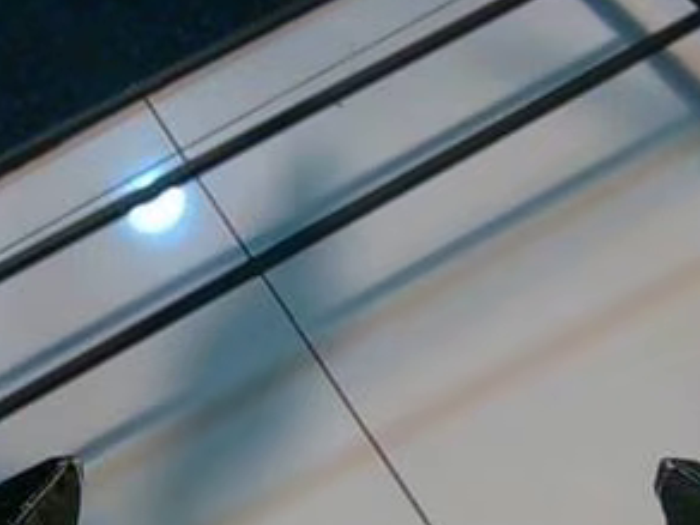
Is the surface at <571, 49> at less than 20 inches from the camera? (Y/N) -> N
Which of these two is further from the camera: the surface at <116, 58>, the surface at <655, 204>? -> It's the surface at <116, 58>.
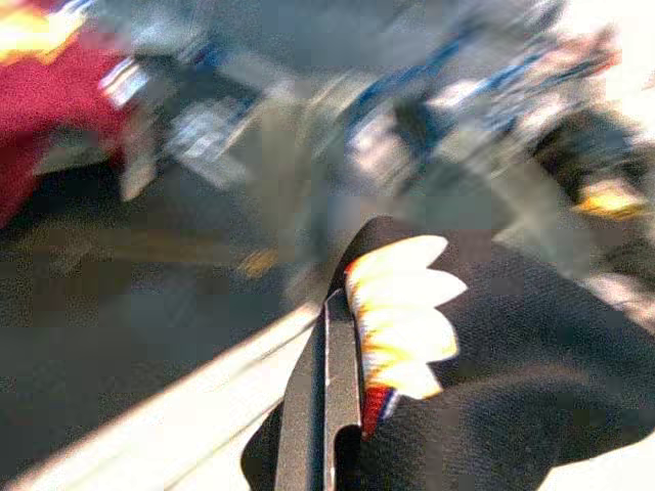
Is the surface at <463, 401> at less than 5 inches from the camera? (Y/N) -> Y
